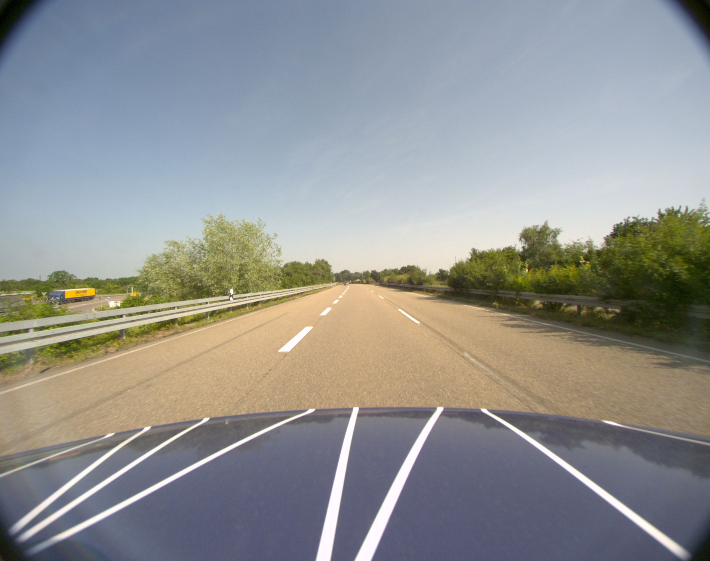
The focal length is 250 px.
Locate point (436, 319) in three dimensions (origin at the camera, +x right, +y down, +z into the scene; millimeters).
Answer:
(3130, 1432, 9759)

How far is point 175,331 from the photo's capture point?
904 cm

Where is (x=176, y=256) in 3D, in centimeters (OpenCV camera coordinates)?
(-1326, -196, 1836)

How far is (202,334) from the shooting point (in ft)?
28.1

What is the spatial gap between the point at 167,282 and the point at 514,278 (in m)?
22.0

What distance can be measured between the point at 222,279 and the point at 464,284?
16.4m

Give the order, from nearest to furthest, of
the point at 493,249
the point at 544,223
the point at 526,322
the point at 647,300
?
the point at 647,300
the point at 526,322
the point at 544,223
the point at 493,249

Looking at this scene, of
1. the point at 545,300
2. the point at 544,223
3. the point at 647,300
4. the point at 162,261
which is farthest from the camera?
the point at 544,223

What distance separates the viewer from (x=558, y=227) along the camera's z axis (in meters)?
39.7

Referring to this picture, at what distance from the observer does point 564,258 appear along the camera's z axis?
130 feet

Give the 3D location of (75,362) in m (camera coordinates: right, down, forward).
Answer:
(-6.70, 1.90, 5.95)

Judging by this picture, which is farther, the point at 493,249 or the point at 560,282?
the point at 493,249

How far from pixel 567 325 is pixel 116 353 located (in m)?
12.8

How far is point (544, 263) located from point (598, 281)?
41.9 meters

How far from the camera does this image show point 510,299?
12083mm

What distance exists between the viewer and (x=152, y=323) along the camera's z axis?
7.77 metres

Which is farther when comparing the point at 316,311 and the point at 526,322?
the point at 316,311

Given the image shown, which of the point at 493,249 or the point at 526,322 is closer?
the point at 526,322

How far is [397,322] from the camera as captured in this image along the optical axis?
31.5 feet

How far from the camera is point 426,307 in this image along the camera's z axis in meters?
13.7

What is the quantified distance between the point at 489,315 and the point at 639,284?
459 cm

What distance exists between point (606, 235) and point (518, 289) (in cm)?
4338

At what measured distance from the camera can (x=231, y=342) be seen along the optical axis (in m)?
7.28
